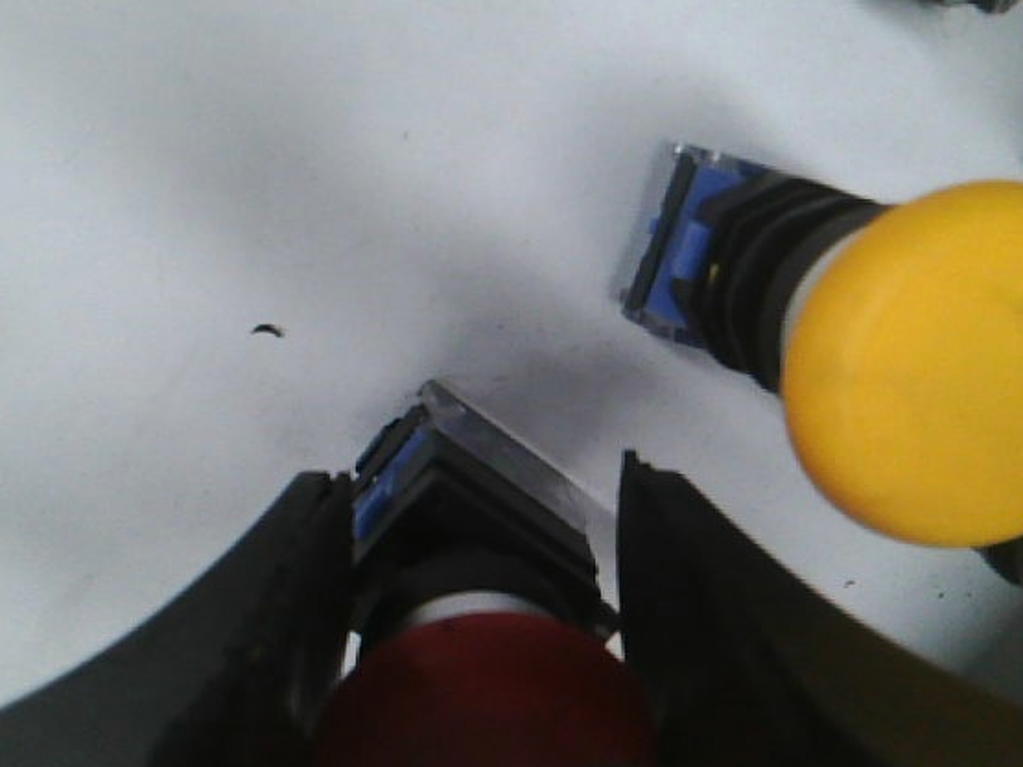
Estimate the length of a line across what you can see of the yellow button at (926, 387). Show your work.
Real span ≈ 3.5 cm
Opposite edges: (926, 198), (926, 542)
Span in pixels = 542 - 198 = 344 px
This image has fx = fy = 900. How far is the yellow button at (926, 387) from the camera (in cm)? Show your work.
Distance = focal length × real span / span in pixels = 900 × 3.5 / 344 = 9.2 cm
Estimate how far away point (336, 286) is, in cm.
15.7
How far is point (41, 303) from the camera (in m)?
0.15
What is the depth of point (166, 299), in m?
0.15
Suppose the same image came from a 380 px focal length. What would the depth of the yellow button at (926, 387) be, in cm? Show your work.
Distance = focal length × real span / span in pixels = 380 × 3.5 / 344 = 3.9 cm
